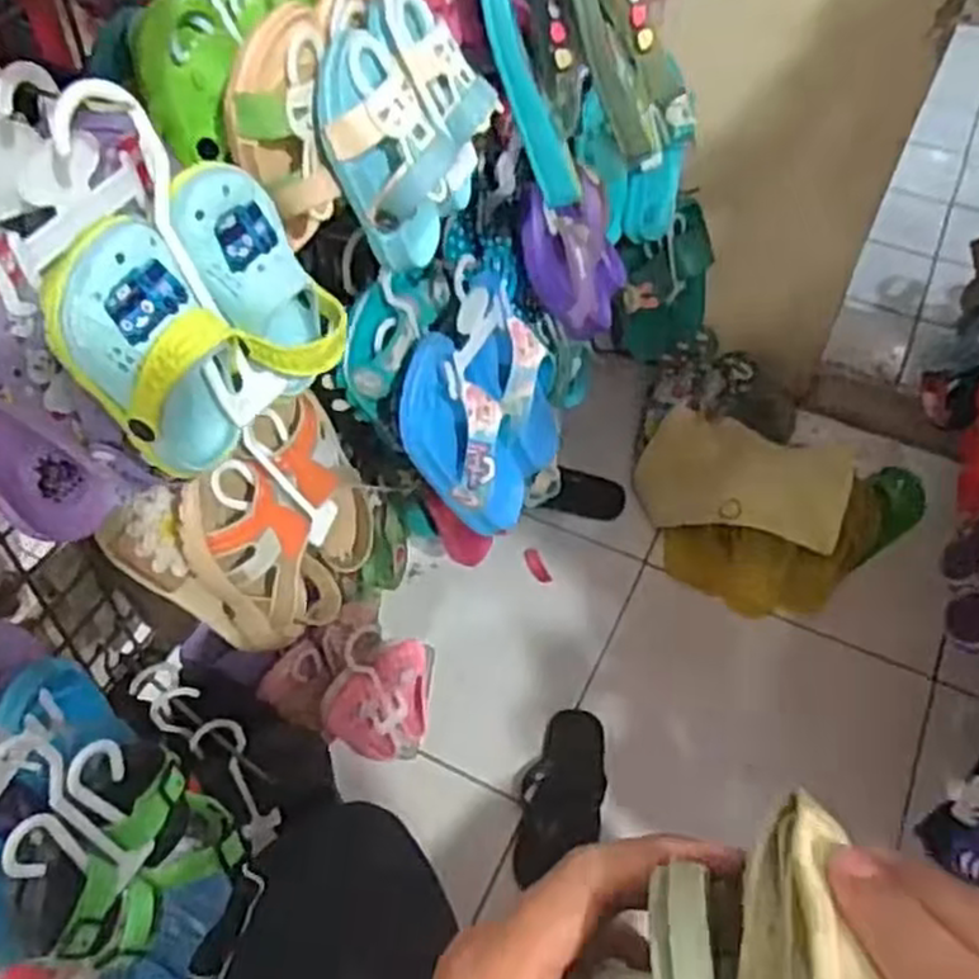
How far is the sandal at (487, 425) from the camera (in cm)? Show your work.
Edge pixels: (488, 321), (488, 537)
Actual span ≈ 17.9 cm
Span in pixels = 537 − 321 = 216 px
Focal length ≈ 930 px
Distance = focal length × actual span / span in pixels = 930 × 17.9 / 216 = 77.1 cm
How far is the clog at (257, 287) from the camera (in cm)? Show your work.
Edge pixels: (186, 169), (324, 375)
Actual span ≈ 11.6 cm
Span in pixels = √((324 − 186)² + (375 − 169)²) = 248 px
Distance = focal length × actual span / span in pixels = 930 × 11.6 / 248 = 43.5 cm
